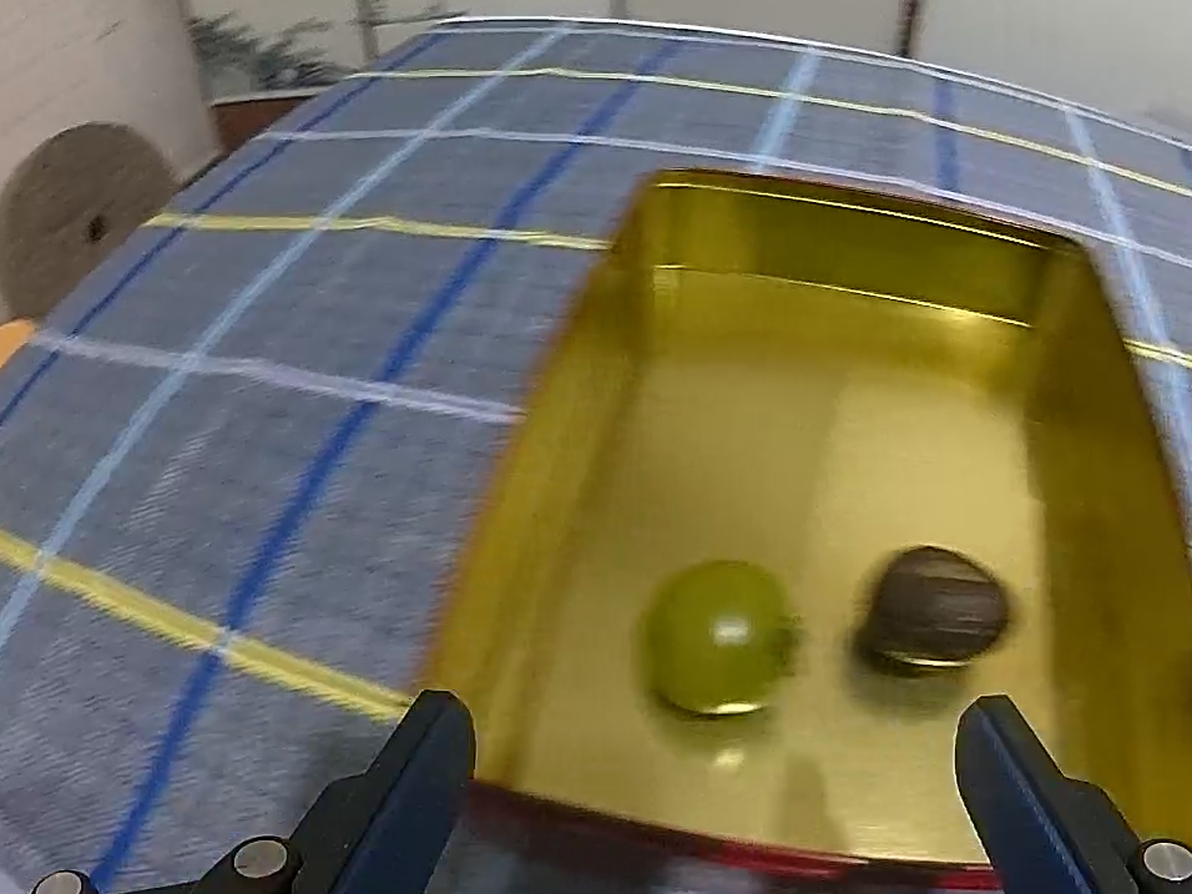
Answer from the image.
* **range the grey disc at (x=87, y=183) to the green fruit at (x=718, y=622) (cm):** 160
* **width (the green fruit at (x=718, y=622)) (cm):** 4
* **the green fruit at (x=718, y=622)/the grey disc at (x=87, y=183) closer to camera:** green fruit
